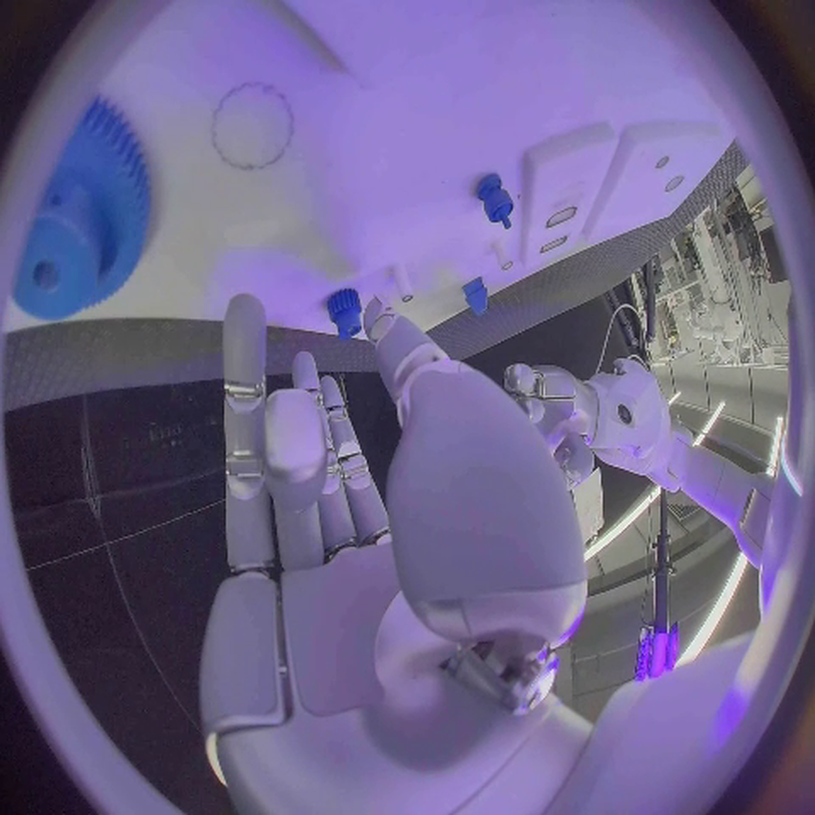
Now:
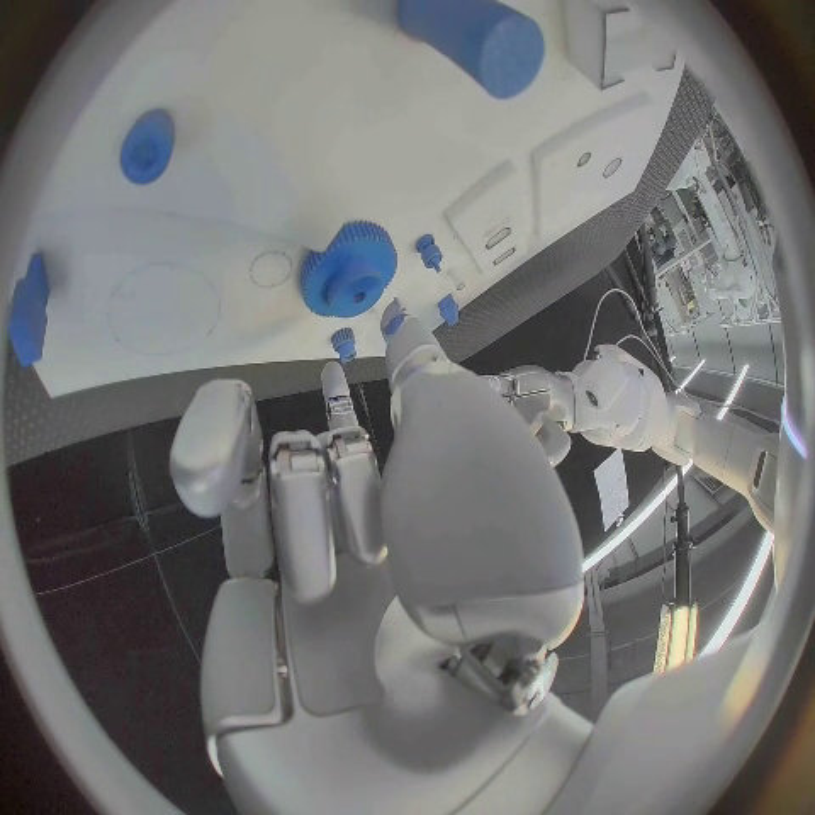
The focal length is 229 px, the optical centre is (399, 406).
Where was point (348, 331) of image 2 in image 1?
[353, 294]
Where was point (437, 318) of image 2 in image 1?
[457, 305]
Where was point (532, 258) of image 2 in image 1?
[566, 259]
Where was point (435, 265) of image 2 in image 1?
[503, 218]
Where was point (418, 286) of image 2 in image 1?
[459, 249]
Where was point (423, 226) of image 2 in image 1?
[495, 162]
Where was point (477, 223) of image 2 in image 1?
[555, 185]
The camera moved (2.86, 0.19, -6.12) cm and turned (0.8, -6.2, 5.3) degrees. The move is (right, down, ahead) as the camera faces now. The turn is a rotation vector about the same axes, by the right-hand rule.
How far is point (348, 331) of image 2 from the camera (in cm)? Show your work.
In image 1: (353, 294)
Lens distortion: too large to triangulate
Estimated depth ≈ 20.8 cm
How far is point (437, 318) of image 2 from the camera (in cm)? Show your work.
In image 1: (457, 305)
Lens distortion: too large to triangulate
Estimated depth ≈ 29.5 cm
